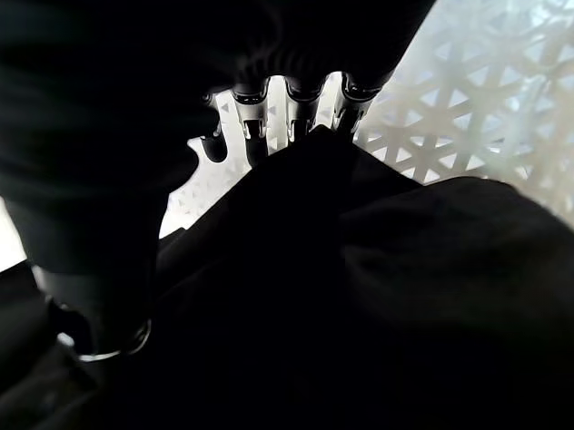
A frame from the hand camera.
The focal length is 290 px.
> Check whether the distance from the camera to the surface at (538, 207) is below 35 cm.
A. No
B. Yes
B
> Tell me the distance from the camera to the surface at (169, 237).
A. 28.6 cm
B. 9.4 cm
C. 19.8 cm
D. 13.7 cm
D
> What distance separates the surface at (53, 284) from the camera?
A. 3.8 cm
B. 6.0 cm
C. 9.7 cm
B
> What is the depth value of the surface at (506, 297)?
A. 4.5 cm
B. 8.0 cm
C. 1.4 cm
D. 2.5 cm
B
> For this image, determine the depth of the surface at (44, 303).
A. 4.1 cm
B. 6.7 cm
B
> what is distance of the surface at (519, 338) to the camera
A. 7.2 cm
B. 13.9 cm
A
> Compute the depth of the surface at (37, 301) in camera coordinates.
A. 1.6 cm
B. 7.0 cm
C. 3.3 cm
B
